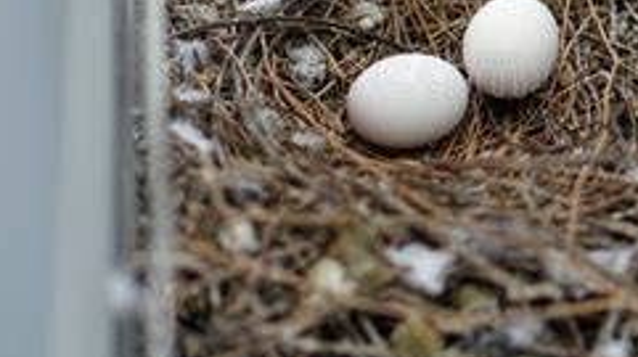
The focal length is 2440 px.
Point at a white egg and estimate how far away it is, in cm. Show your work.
Pixel: (406, 101)
Edges: (348, 112), (467, 88)
Span in pixels = √((467 − 348)² + (112 − 88)²) = 121 px
Physical span ≈ 3.8 cm
Distance = focal length × physical span / span in pixels = 2440 × 3.8 / 121 = 76.6 cm
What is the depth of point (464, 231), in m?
0.69
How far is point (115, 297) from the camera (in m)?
0.63
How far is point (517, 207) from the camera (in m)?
0.72
